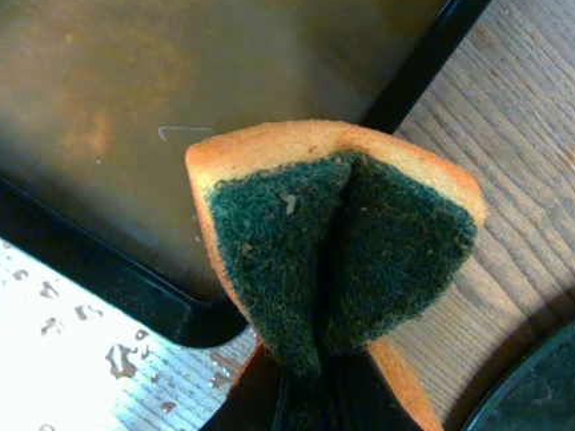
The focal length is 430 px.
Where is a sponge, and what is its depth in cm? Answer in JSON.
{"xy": [341, 217], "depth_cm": 7.4}
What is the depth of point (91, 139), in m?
0.207
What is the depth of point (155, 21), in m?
0.204
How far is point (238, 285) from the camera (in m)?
0.067
